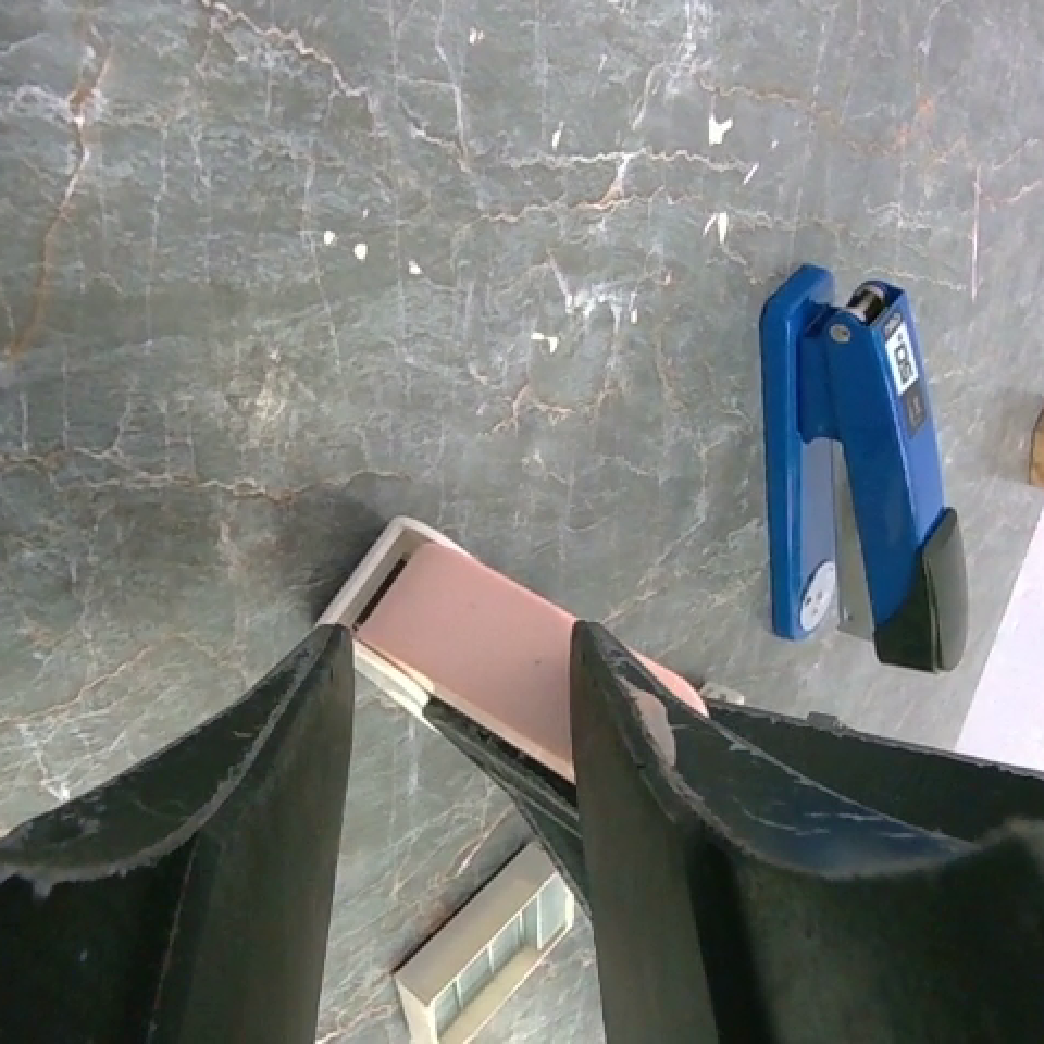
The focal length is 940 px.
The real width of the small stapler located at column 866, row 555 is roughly 53 millimetres.
